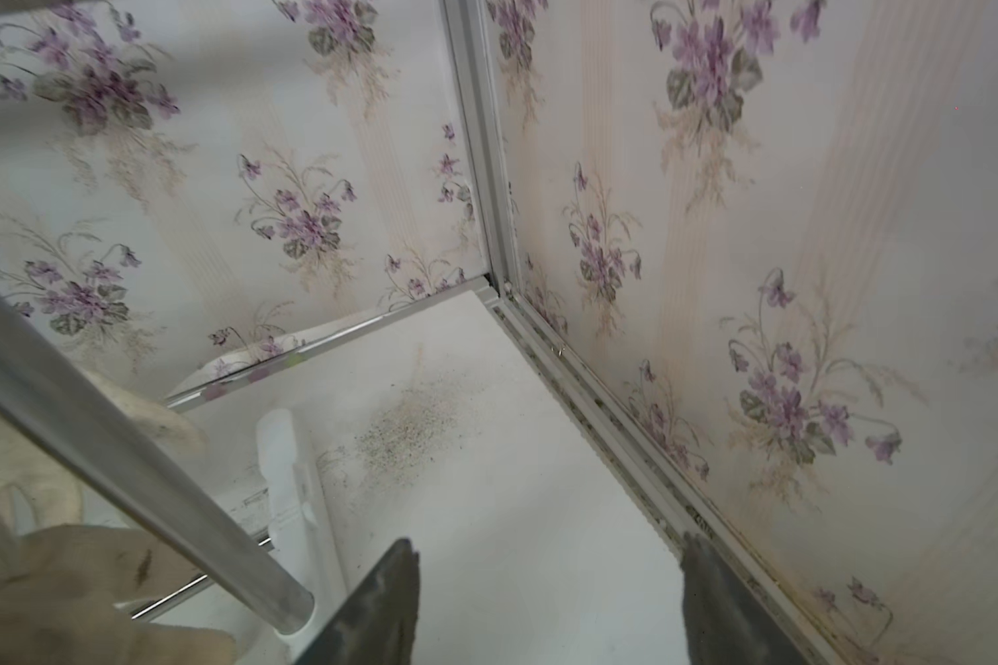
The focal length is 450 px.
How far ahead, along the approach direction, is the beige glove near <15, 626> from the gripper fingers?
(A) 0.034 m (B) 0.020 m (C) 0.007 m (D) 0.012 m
(A) 0.034 m

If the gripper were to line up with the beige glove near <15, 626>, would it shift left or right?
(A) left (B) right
(A) left

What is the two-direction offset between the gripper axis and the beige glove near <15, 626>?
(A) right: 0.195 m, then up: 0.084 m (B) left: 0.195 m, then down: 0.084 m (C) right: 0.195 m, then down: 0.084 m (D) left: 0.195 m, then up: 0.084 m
(B) left: 0.195 m, then down: 0.084 m

